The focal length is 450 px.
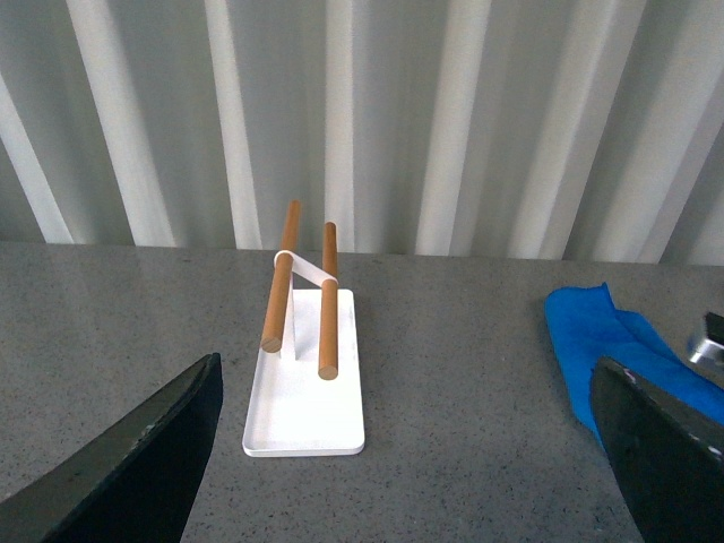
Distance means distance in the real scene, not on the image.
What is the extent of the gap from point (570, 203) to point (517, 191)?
0.081m

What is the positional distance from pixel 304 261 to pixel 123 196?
0.378 m

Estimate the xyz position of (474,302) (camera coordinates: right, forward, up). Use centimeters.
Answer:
(15.5, 62.0, -3.3)

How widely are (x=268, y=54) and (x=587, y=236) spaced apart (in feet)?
1.886

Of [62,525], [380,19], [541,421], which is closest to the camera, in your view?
[62,525]

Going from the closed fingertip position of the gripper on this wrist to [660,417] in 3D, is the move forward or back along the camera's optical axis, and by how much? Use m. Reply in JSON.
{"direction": "back", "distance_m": 0.023}

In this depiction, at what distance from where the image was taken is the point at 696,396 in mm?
408

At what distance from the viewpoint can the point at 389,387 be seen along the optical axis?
0.476m

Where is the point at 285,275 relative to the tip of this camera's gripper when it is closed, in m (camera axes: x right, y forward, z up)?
(-0.076, 0.301, 0.024)

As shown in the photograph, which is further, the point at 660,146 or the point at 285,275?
the point at 660,146

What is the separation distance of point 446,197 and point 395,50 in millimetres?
213

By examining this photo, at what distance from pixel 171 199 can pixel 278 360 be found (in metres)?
0.327

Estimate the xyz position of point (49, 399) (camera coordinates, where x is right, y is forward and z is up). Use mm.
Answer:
(-307, 440, -120)

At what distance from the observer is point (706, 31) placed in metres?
0.554

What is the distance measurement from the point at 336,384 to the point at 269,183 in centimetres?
32.4

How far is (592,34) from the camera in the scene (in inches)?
21.82

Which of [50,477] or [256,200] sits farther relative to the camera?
[256,200]

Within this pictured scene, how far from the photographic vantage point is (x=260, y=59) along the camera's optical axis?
1.849ft

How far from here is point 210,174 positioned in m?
0.673

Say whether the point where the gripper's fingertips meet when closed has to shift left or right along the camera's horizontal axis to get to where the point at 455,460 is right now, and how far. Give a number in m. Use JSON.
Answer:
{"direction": "right", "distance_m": 0.075}

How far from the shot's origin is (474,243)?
2.442 ft

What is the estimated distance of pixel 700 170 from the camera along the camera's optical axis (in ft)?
2.181

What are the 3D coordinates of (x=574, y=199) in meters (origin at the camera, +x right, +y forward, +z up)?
(0.325, 0.686, 0.120)

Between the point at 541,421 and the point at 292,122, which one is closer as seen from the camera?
the point at 541,421

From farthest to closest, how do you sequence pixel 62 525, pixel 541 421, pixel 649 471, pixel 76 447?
pixel 541 421 > pixel 76 447 > pixel 649 471 > pixel 62 525

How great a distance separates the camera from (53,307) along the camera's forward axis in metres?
0.567

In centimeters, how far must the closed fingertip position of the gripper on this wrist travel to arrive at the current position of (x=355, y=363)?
40.4
